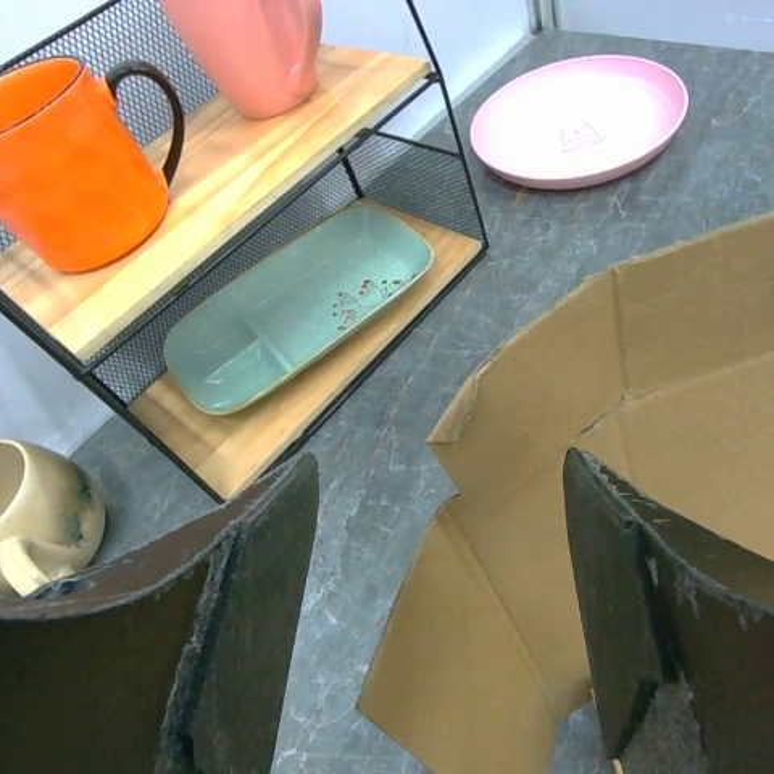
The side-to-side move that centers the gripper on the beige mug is 260 mm to the left.
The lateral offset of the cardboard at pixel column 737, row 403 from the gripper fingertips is 89 mm to the right.
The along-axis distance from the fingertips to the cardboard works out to 36 mm.
